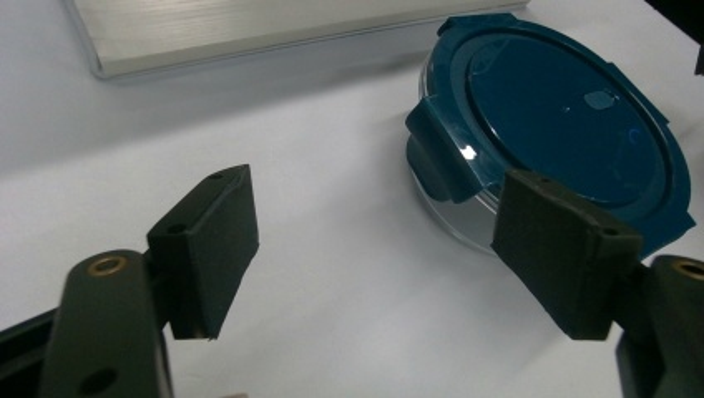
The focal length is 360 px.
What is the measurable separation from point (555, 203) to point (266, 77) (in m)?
0.197

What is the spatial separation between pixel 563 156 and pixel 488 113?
39 mm

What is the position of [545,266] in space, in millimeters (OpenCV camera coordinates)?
(47, 17, 87)

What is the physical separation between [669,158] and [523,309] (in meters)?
0.107

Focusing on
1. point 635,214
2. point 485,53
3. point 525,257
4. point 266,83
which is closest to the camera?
point 525,257

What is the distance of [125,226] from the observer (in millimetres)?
162

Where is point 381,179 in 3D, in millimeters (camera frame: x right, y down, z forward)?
(19, -11, 217)

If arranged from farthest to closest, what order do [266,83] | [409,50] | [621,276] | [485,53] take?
1. [409,50]
2. [266,83]
3. [485,53]
4. [621,276]

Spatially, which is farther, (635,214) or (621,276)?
(635,214)

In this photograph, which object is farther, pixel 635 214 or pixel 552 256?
pixel 635 214

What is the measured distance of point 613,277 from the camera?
0.242 feet

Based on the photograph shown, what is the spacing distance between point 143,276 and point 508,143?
5.70 inches

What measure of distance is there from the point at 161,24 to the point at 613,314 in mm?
248

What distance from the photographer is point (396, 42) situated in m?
0.285

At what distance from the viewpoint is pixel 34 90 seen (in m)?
0.182

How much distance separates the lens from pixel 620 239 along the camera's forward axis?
0.071m

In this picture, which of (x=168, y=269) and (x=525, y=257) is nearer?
(x=168, y=269)

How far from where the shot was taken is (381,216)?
204 millimetres

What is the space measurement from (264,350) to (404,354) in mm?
65

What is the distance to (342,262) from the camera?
0.184m

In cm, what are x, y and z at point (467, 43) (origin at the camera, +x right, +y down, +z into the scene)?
(6.2, -8.2, 18.9)

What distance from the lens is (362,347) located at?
165 millimetres

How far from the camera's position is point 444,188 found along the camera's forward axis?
6.21 inches
